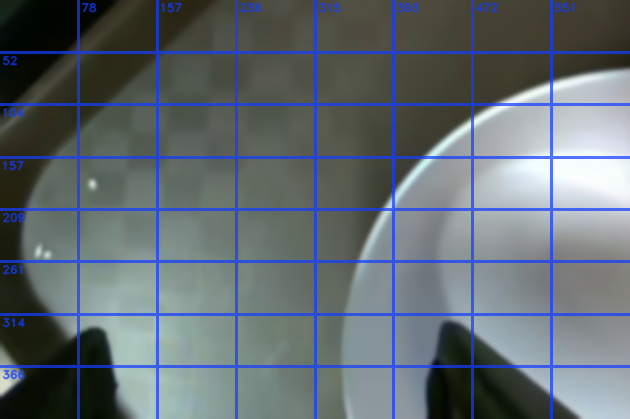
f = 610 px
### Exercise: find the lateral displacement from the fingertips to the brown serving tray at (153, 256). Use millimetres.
left by 33mm

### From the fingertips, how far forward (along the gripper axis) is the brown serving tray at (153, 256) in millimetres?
84mm

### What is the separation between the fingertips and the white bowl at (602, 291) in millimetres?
113mm

